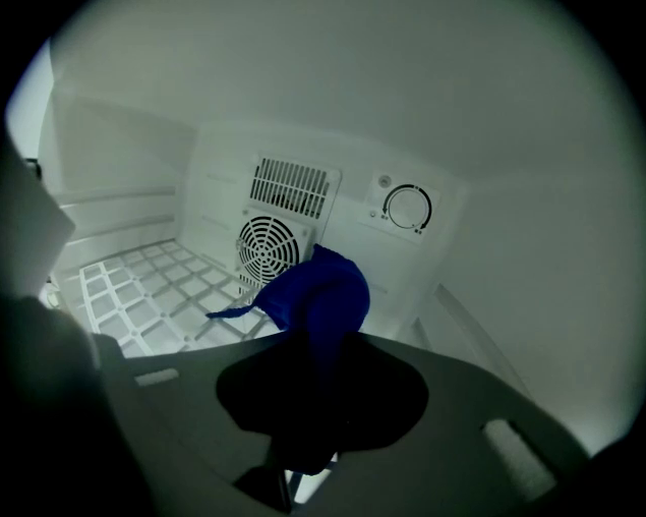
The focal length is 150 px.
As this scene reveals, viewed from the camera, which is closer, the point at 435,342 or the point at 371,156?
the point at 435,342

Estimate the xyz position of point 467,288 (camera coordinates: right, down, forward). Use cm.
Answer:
(10.3, 2.2, 8.5)

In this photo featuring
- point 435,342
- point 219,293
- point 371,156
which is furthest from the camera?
point 219,293

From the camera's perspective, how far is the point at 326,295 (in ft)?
0.339

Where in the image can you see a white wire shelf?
(151, 283)

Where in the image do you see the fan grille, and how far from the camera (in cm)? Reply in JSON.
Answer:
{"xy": [270, 250], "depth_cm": 16.2}

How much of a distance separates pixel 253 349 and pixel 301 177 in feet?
0.481

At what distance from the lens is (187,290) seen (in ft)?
0.812

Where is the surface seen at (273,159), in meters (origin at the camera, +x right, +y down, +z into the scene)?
(-0.053, -0.104, 0.141)

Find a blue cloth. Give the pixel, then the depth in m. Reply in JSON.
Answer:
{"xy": [321, 292], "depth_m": 0.105}

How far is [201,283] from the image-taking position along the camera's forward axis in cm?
23.0

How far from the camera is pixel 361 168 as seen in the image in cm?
12.6

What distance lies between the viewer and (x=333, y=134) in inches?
4.63

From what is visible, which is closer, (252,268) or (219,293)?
(252,268)

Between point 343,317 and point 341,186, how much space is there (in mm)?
113

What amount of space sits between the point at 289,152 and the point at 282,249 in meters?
0.101

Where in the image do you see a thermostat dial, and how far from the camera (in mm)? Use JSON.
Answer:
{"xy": [409, 207], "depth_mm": 126}

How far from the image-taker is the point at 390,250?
0.466 ft

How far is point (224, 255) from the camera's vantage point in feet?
0.625

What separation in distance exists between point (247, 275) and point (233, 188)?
108 mm

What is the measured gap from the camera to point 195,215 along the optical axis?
18.1 centimetres
